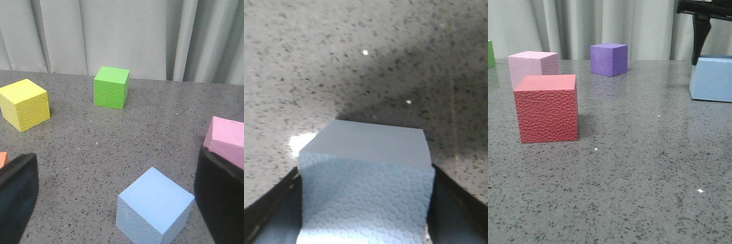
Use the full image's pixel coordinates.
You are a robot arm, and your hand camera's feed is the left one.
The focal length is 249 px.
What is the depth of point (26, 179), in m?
0.09
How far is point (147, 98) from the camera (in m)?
0.55
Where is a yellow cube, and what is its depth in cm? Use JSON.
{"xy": [23, 104], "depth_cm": 40.9}
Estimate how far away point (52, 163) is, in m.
0.38
